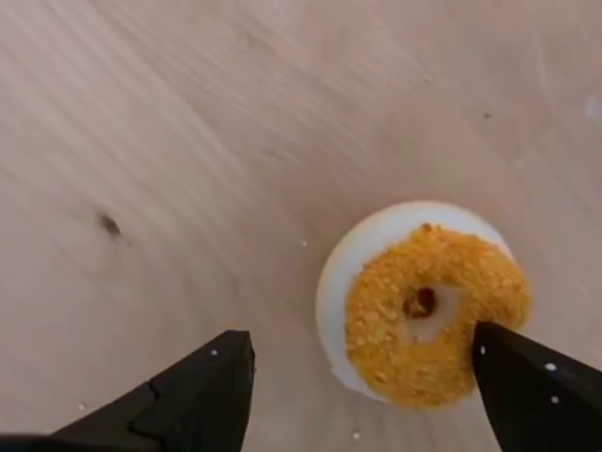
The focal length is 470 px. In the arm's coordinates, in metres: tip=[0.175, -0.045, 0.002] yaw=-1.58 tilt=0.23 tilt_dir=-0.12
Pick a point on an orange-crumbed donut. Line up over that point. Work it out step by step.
Orange-crumbed donut: at (412, 369)
Spot straight below the gripper: (365, 340)
Error right in the picture ≈ 0.010 m
Error up in the picture ≈ -0.004 m
Picture right, in the arm's axes = (cos(yaw), sin(yaw)) = (cos(-1.58), sin(-1.58)) = (-0.009, -1.000)
Picture up, in the arm's axes = (-sin(yaw), cos(yaw)) = (1.000, -0.009)
Move = error right · picture right + error up · picture up = 0.010 · (-0.009, -1.000) + (-0.004) · (1.000, -0.009) = (-0.004, -0.010) m
Goal = tip + move = (0.175, -0.045) + (-0.004, -0.010) = (0.171, -0.055) m
Length of the move = √((-0.004)² + (-0.010)²) = 0.011 m
Lined up before the move (within 0.02 m)? 0.011 < 0.02, so yes
